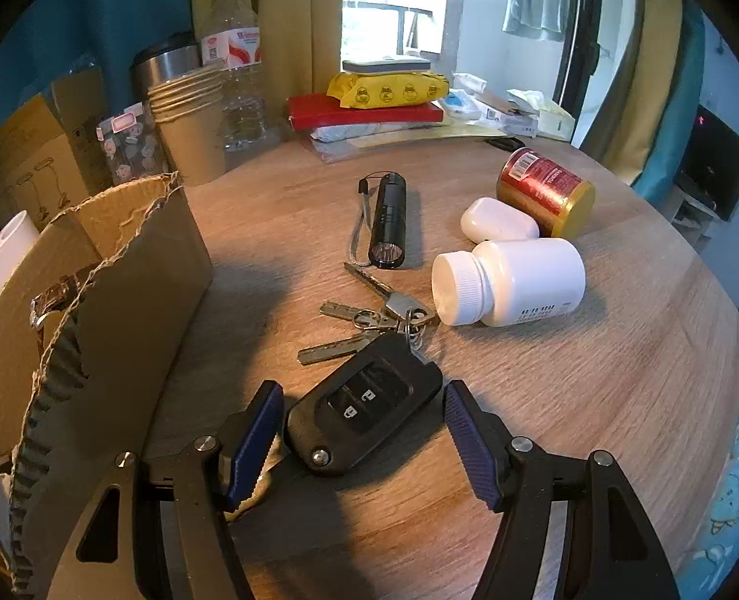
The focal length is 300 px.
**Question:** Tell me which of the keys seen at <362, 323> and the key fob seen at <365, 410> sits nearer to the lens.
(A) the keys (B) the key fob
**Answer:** (B) the key fob

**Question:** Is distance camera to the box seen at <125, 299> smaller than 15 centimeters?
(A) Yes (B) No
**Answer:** (A) Yes

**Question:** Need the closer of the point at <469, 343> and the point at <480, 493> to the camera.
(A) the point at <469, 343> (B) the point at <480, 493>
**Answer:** (B) the point at <480, 493>

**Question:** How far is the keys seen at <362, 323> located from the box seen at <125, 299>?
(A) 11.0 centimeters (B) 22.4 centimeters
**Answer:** (A) 11.0 centimeters

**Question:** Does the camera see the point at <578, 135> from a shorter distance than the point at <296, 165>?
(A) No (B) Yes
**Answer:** (A) No

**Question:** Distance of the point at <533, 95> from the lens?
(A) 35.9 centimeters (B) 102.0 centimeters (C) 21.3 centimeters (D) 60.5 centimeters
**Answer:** (A) 35.9 centimeters

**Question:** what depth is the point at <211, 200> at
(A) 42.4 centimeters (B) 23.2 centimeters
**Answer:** (B) 23.2 centimeters

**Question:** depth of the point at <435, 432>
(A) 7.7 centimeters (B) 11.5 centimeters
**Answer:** (B) 11.5 centimeters

